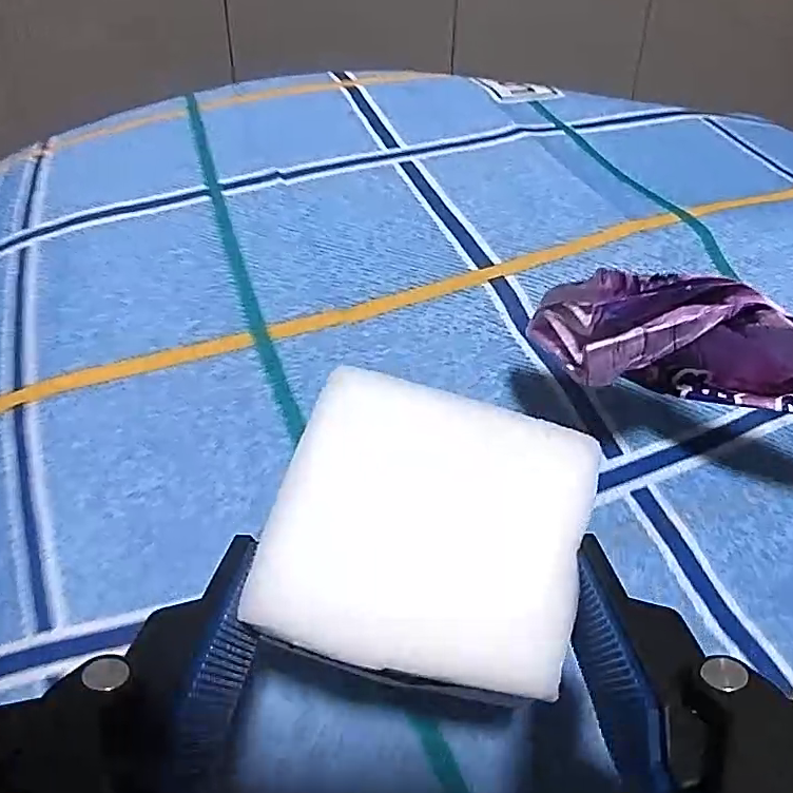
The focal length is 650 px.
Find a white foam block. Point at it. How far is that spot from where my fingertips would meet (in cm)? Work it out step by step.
Where the fingertips would meet: at (410, 559), depth: about 13.1 cm
White foam block: at (419, 544), depth: about 10.7 cm
Forward = object depth - fingertip depth = 10.7 - 13.1 = -2.4 cm
Right of the fingertips: about 0.1 cm
Down from the fingertips: about -0.9 cm
Distance = sqrt(forward^2 + right^2 + down^2) = sqrt((-2.4)^2 + 0.1^2 + (-0.9)^2) = 2.6 cm
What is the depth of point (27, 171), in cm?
24.9
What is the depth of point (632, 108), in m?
0.285
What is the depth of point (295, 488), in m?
0.112
